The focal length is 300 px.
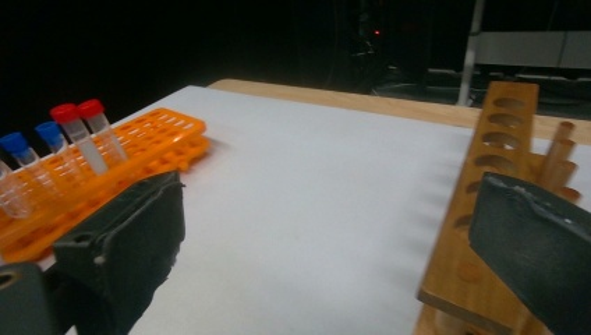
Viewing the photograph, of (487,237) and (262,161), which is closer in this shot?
(487,237)

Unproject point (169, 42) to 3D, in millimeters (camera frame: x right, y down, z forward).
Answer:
(-493, -494, 1186)

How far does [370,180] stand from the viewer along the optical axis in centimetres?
32.4

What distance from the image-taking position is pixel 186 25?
1255mm

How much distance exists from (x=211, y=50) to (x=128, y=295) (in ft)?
4.984

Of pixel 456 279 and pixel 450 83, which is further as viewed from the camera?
pixel 450 83

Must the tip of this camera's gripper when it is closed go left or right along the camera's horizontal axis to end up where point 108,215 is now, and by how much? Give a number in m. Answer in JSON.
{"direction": "left", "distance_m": 0.048}

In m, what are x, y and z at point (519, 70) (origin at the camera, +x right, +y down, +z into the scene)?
(1.305, -0.566, 1.740)

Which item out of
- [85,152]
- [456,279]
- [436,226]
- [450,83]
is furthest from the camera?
[450,83]

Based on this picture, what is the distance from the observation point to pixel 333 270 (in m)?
0.243

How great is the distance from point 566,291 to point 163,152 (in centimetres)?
36.8

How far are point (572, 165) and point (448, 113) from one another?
0.896 feet

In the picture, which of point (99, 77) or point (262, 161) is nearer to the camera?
point (262, 161)

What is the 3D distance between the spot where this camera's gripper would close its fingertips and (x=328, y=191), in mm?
209

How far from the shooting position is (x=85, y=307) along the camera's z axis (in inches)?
2.23

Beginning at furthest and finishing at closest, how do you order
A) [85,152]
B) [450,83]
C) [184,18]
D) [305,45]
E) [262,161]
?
[450,83] → [305,45] → [184,18] → [262,161] → [85,152]

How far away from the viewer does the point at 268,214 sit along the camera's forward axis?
0.306 meters

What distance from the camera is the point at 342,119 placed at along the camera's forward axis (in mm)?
442

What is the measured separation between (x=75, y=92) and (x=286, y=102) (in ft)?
2.451

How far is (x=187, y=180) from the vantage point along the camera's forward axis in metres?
0.377

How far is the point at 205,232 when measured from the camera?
11.76 inches

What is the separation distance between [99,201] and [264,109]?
27.9cm

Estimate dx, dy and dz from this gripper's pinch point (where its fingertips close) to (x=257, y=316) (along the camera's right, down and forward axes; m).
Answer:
(-0.036, 0.100, 0.109)

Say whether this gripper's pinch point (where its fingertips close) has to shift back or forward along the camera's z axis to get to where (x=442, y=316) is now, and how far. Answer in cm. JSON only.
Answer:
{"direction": "forward", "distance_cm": 4.1}

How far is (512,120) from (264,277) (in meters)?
0.229

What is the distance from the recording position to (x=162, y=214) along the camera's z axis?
0.074m

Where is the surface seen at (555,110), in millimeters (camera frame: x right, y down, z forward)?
(1273, -278, 1463)
